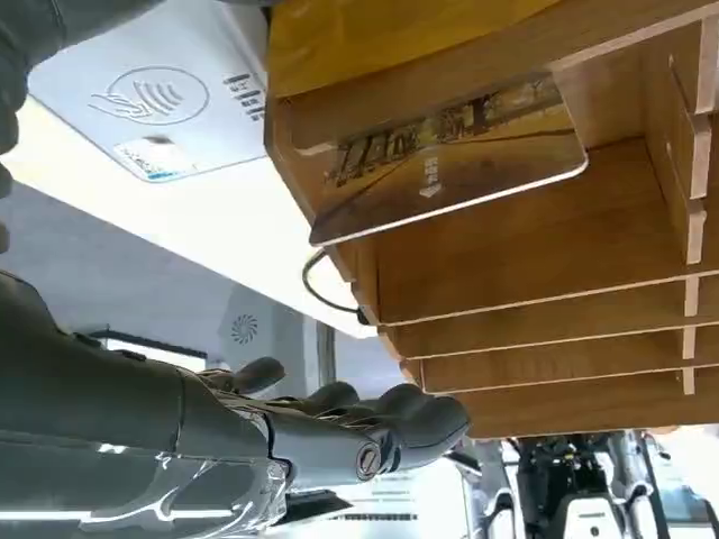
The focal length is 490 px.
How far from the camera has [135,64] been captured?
0.488 feet

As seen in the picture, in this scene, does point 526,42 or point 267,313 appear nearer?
point 526,42

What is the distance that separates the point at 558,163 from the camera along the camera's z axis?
0.085 metres

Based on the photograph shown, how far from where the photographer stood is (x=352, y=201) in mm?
106

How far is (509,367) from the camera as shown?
203 mm

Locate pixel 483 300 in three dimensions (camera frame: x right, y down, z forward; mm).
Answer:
(42, 11, 168)

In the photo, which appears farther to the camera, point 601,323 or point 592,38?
point 601,323

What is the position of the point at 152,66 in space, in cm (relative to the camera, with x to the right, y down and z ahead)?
(-6.6, -6.4, 15.0)

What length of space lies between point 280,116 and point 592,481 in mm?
2155

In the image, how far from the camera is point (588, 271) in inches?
6.22

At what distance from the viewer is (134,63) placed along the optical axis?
14.8 centimetres

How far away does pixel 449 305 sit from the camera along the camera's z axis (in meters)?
0.172

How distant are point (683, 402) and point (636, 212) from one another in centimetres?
9.0

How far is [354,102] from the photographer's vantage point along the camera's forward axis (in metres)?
0.127

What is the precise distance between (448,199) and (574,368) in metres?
0.133
